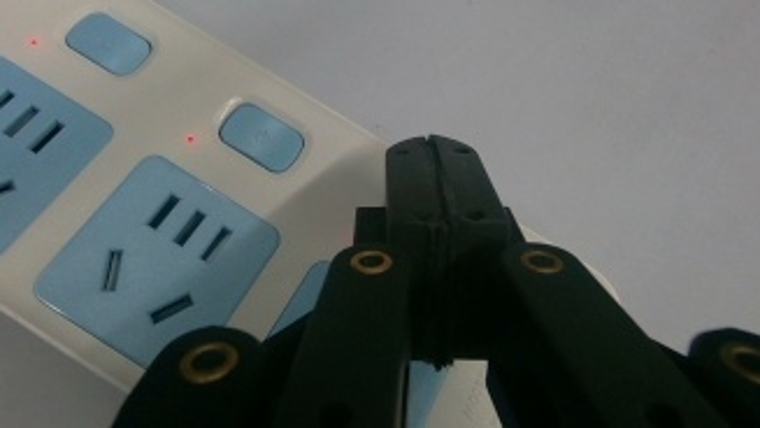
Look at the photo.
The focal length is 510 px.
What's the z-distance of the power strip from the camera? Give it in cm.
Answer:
10.3 cm
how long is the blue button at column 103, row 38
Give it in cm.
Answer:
1.8 cm
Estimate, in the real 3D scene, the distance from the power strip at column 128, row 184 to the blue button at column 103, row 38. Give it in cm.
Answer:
3.7 cm
